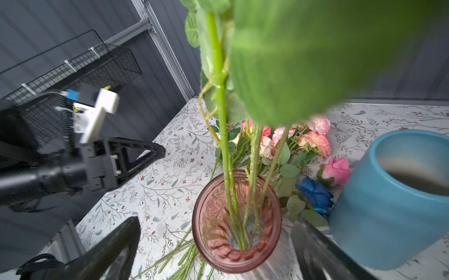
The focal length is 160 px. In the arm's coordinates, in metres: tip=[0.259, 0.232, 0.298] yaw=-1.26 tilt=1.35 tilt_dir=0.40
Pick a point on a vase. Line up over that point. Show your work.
Vase: pixel (255, 261)
Going straight down, the gripper lands at: (248, 263)
Gap right in the image ≈ 0.007 m
Gap up in the image ≈ 0.001 m
Image right, in the arm's axes = (cos(yaw), sin(yaw)) = (cos(-1.26), sin(-1.26)) = (0.306, -0.952)
Image up, in the arm's axes = (-sin(yaw), cos(yaw)) = (0.952, 0.306)
Move = gap right × image right + gap up × image up = 0.007 × (0.306, -0.952) + 0.001 × (0.952, 0.306) = (0.003, -0.006) m
New position = tip + move = (0.259, 0.232) + (0.003, -0.006) = (0.262, 0.226) m
Distance to move = √(0.003² + (-0.006)²) = 0.007 m
Lined up before the move (within 0.02 m)? 0.007 < 0.02, so yes
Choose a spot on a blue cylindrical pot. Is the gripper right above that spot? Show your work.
Blue cylindrical pot: pixel (389, 219)
Going straight down, the gripper lands at: (248, 263)
Gap right in the image ≈ 0.140 m
Gap up in the image ≈ 0.034 m
Image right, in the arm's axes = (cos(yaw), sin(yaw)) = (cos(-1.26), sin(-1.26)) = (0.306, -0.952)
Image up, in the arm's axes = (-sin(yaw), cos(yaw)) = (0.952, 0.306)
Move = gap right × image right + gap up × image up = 0.140 × (0.306, -0.952) + 0.034 × (0.952, 0.306) = (0.075, -0.123) m
New position = tip + move = (0.259, 0.232) + (0.075, -0.123) = (0.334, 0.109) m
Distance to move = √(0.075² + (-0.123)²) = 0.144 m
Lined up (within 0.02 m)? 0.144 ≥ 0.02, so no
